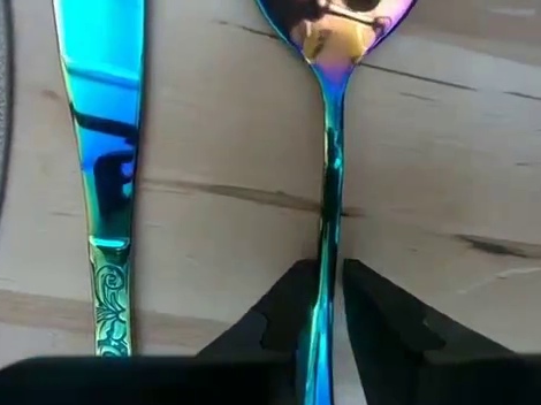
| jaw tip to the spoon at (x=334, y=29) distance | 6.5 cm. |
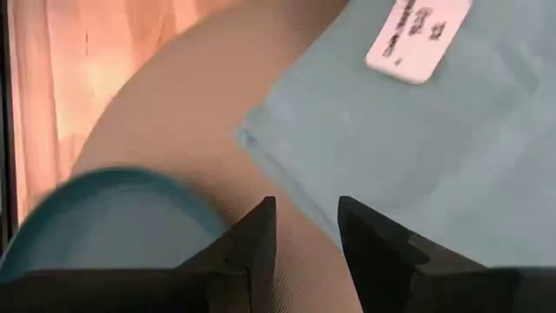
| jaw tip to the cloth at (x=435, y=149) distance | 8.2 cm. |
